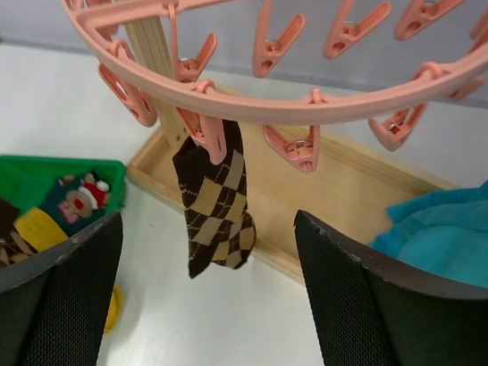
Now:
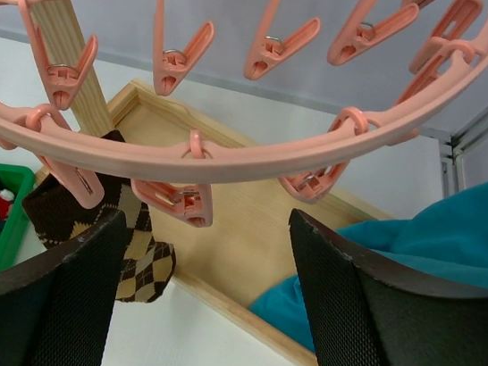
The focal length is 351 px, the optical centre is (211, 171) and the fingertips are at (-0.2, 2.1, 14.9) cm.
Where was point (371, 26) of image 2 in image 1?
[433, 3]
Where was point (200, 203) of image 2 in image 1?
[311, 149]
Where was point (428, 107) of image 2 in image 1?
out of view
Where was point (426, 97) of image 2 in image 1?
out of view
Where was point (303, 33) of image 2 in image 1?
[375, 15]
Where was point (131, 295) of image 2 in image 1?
[224, 258]
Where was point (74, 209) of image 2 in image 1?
[206, 167]
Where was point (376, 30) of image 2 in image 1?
[439, 6]
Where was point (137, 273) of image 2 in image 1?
[230, 237]
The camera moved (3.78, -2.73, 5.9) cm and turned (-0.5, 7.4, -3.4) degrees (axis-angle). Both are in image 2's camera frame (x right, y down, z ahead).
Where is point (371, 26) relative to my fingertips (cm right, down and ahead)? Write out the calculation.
Same point in image 1: (433, 3)
Lens distortion: too large to triangulate
Depth ~ 20.4 cm
Right of the camera ~ 9.4 cm
Down from the camera ~ -8.6 cm
From the fingertips = (right, down, depth) - fingertips = (9.4, -8.6, 20.4) - (-0.2, 2.1, 14.9) = (9.6, -10.7, 5.5) cm
Between the fingers? no
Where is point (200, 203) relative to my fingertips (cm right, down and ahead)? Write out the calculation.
Same point in image 1: (311, 149)
Lens distortion: small
Corrected for the turn = (311, 149) rotated by (0.5, -7.4, 3.4) degrees = (265, 151)
Shift in x = 265 - 200 = 65 px
Pixels from centre = 265 - 211 = 54 px
Depth = (focal length * move right - pixels from centre * move ahead) / shift = (351 * 3.78 - 54 * 5.9) / 65 = (1326.78 - 318.6) / 65 = 1008.18 / 65 = 15.5 cm
Right of the camera = (x - centre x) * depth / focal length = (200 - 211) * 15.5 / 351 = -0.5 cm
Down from the camera = (y - centre y) * depth / focal length = (203 - 171) * 15.5 / 351 = 1.4 cm
From the fingertips = (right, down, depth) - fingertips = (-0.5, 1.4, 15.5) - (-0.2, 2.1, 14.9) = (-0.3, -0.7, 0.6) cm
Between the fingers? maybe
